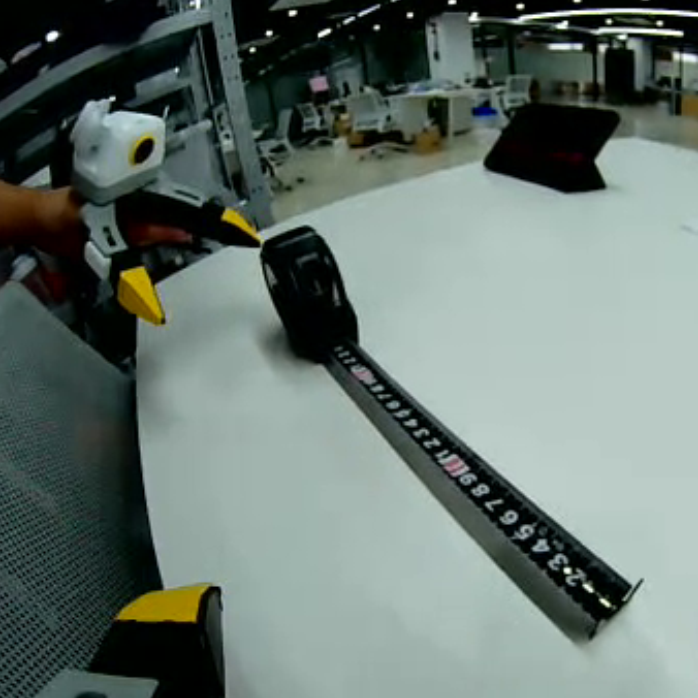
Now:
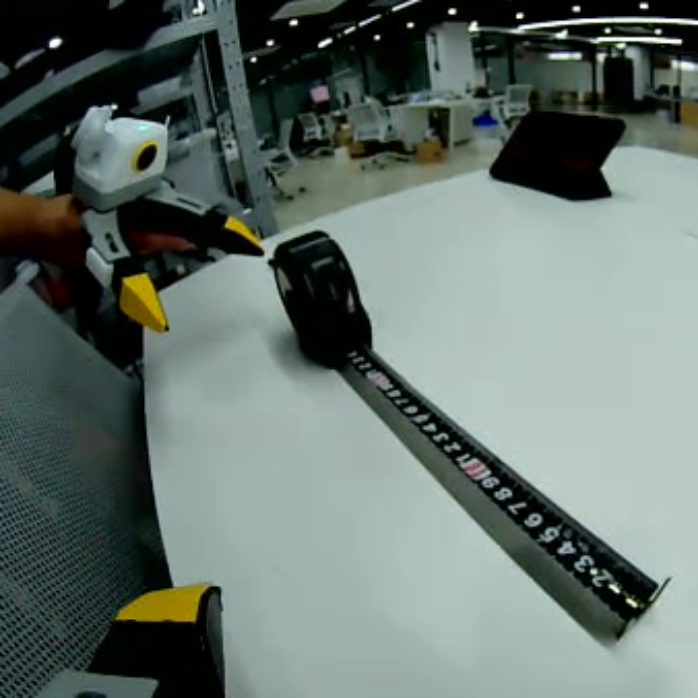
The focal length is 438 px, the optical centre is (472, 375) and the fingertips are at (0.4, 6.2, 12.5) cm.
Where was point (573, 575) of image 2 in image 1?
[546, 573]
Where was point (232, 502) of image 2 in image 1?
[219, 496]
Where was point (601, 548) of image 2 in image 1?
[576, 547]
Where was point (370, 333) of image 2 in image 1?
[356, 327]
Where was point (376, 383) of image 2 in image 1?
[360, 377]
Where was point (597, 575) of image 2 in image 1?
[571, 574]
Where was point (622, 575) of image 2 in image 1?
[596, 575]
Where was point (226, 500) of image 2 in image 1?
[213, 494]
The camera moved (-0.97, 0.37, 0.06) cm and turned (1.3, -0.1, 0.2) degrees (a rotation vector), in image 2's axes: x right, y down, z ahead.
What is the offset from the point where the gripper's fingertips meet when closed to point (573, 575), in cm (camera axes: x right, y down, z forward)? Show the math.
In image 1: (546, 573)
Lens distortion: too large to triangulate
Depth by eye ≈ 16.1 cm
Right of the camera ≈ 4.1 cm
Down from the camera ≈ 8.1 cm
Offset = (right, down, depth) − fingertips = (4.1, 8.1, 16.1) − (0.4, 6.2, 12.5) = (3.7, 1.9, 3.6) cm
Is that point where the fingertips would close? no
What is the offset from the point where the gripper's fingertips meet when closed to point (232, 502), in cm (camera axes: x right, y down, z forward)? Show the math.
In image 1: (219, 496)
Lens distortion: too large to triangulate
Depth by eye ≈ 21.1 cm
Right of the camera ≈ -13.5 cm
Down from the camera ≈ 7.1 cm
Offset = (right, down, depth) − fingertips = (-13.5, 7.1, 21.1) − (0.4, 6.2, 12.5) = (-13.9, 0.9, 8.6) cm
Is that point where the fingertips would close? no
